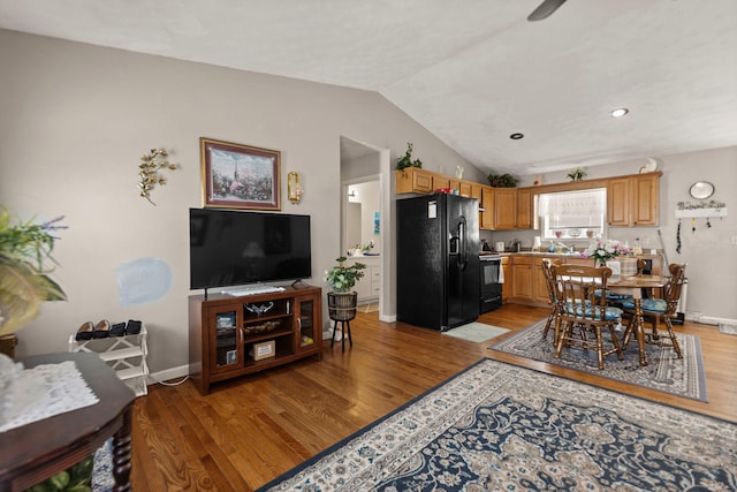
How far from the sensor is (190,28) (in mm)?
2402

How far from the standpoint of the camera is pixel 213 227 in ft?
9.41

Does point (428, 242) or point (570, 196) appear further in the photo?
point (570, 196)

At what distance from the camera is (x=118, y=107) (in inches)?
101

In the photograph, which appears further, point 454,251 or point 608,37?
point 454,251

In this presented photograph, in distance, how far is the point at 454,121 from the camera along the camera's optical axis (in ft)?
15.8

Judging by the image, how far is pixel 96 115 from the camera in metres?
2.49

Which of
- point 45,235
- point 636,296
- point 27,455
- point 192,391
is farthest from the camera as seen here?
point 636,296

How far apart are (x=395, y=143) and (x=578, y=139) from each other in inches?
106

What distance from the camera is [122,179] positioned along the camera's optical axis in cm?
258

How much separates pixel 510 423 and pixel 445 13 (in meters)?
3.05

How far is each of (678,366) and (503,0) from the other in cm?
353

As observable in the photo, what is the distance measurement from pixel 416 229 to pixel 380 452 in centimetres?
306

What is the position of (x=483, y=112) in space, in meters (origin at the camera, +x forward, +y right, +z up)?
(4.50, 1.56, 1.81)

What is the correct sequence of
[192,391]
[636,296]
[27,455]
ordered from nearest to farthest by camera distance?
1. [27,455]
2. [192,391]
3. [636,296]

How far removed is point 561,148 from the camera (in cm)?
515

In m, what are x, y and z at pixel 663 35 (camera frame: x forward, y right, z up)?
(2.88, 2.57, 1.83)

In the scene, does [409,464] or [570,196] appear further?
[570,196]

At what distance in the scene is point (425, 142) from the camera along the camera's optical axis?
202 inches

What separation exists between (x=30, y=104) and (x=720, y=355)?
631 cm

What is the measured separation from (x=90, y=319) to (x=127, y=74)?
6.27ft

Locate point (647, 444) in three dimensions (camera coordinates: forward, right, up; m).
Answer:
(1.91, 1.61, -1.14)

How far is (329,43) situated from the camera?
2.87 meters
